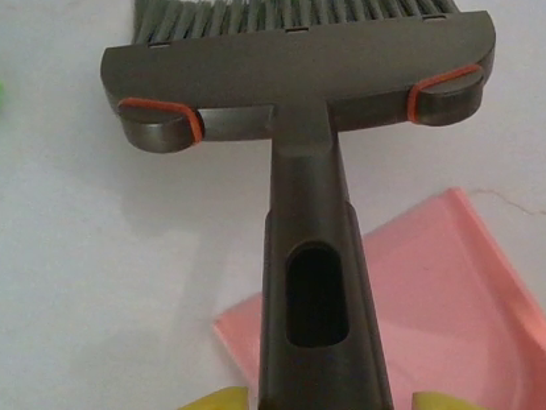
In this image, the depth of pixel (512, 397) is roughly 252 mm.
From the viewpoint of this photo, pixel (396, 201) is 264 mm away.
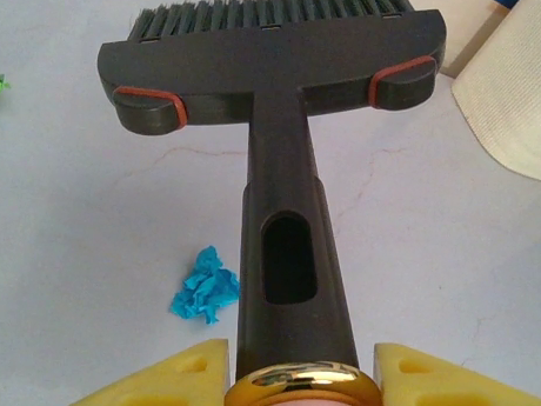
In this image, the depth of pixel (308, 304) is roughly 91 mm.
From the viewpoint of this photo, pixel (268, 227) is 112 mm away.
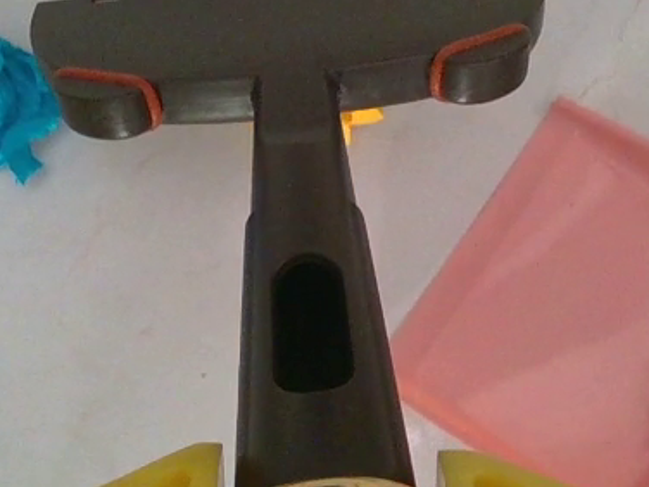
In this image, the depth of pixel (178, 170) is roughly 255 mm.
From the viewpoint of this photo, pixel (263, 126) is 145 mm away.
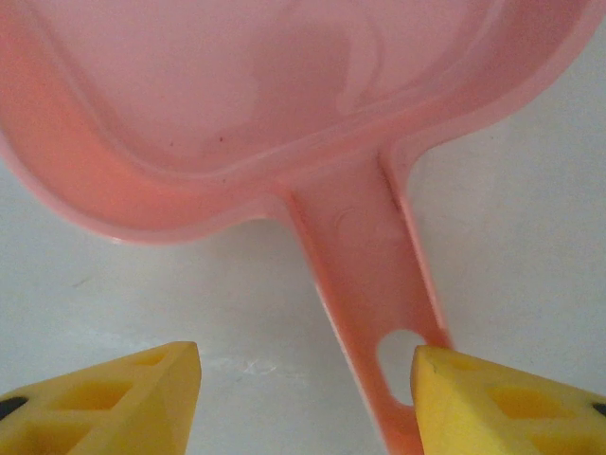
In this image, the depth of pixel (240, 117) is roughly 107 mm.
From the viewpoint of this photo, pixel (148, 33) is 103 mm away.
